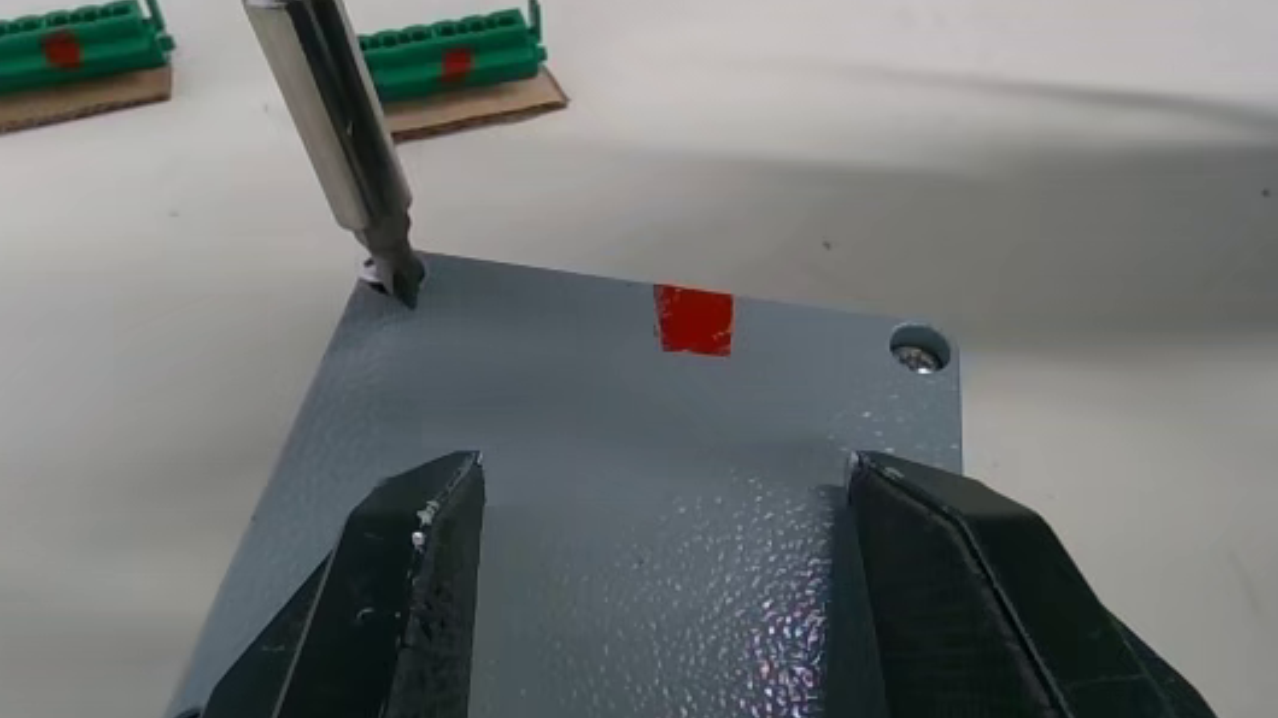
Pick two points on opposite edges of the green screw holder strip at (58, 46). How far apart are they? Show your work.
Real span ≈ 1.6 cm
Endpoints: (52, 14), (66, 82)
Span in the image = √((66 - 52)² + (82 - 14)²) = 69 px
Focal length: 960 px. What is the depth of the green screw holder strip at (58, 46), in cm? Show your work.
Distance from the camera = focal length · real span / span in the image = 960 · 1.6 / 69 = 22.3 cm
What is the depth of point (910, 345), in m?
0.12
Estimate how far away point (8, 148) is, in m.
0.23
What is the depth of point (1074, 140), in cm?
22.7
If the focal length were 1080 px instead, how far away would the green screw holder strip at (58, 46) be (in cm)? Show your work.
Distance from the camera = focal length · real span / span in the image = 1080 · 1.6 / 69 = 25.0 cm
